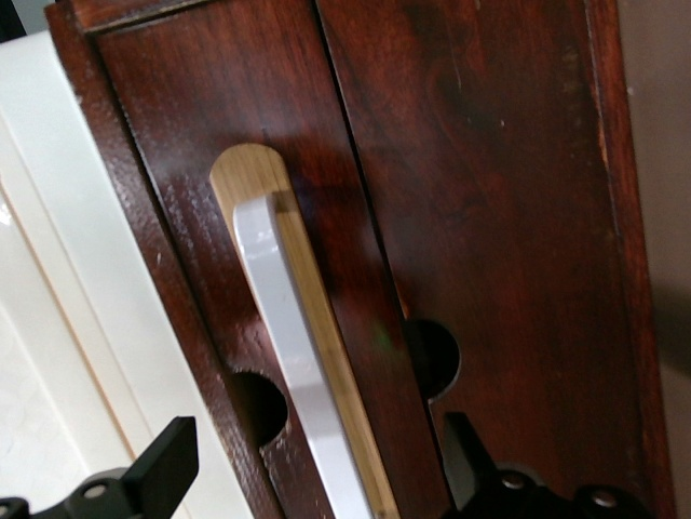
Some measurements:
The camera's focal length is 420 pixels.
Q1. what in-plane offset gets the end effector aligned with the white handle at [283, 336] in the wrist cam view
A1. Shift 11mm left and 29mm up.

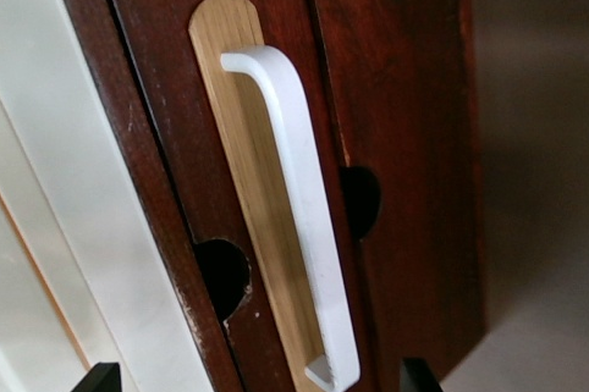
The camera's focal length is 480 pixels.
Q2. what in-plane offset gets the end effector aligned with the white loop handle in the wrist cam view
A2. Shift 21mm right and 35mm up.

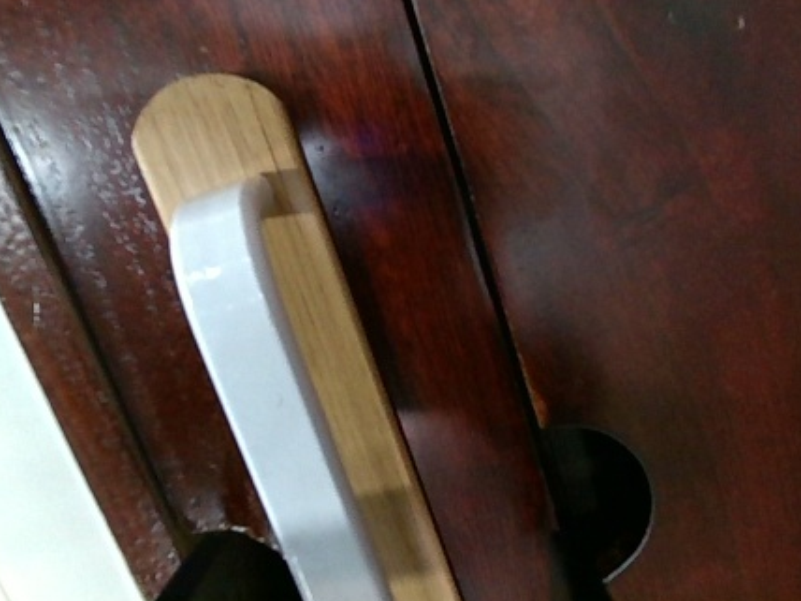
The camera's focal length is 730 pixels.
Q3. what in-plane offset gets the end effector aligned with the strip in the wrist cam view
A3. Shift 8mm left and 34mm up.

